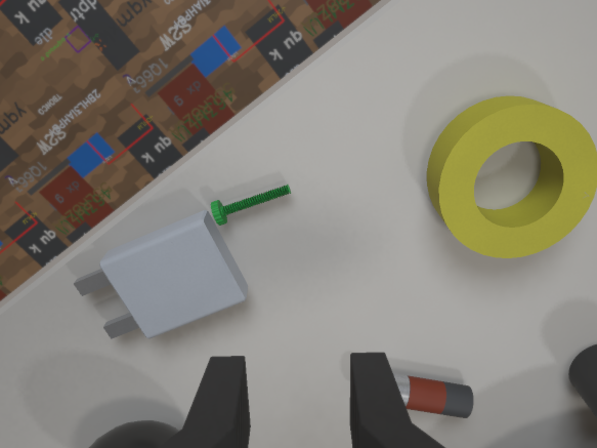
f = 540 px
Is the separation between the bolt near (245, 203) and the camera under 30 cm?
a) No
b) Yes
b
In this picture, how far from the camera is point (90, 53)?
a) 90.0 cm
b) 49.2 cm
a
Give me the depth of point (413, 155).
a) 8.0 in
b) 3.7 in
a
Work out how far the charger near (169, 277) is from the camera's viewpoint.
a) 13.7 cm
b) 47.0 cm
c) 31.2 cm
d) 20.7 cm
d
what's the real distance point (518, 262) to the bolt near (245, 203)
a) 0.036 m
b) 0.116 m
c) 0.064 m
b
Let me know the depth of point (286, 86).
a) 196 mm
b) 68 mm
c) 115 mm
a
